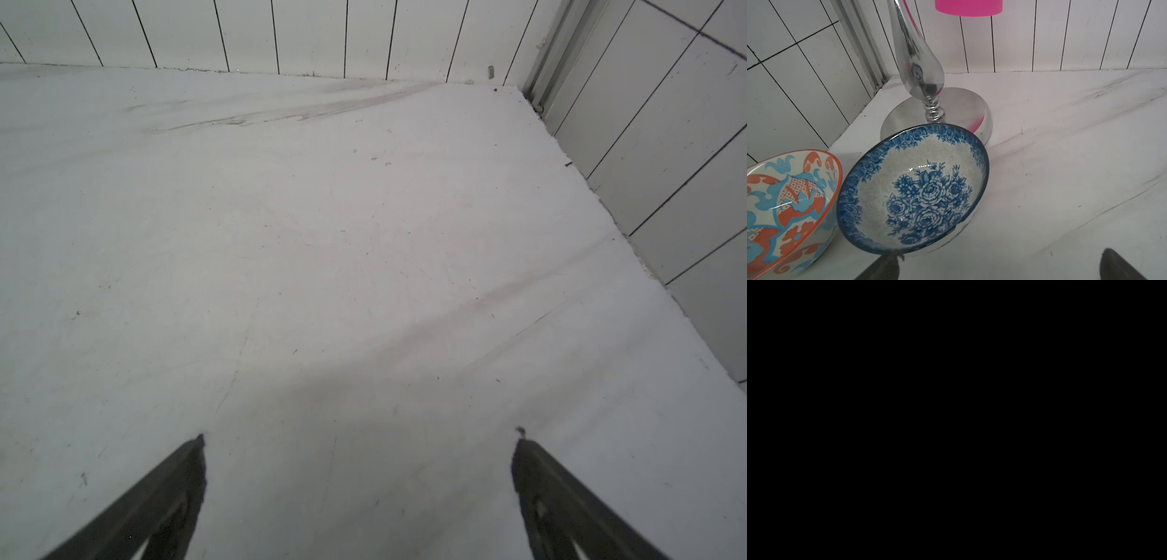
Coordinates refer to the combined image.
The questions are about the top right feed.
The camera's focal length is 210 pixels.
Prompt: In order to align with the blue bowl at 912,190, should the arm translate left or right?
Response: Confirmed: left.

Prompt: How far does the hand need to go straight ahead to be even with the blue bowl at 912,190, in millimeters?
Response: Looks like 101 millimeters.

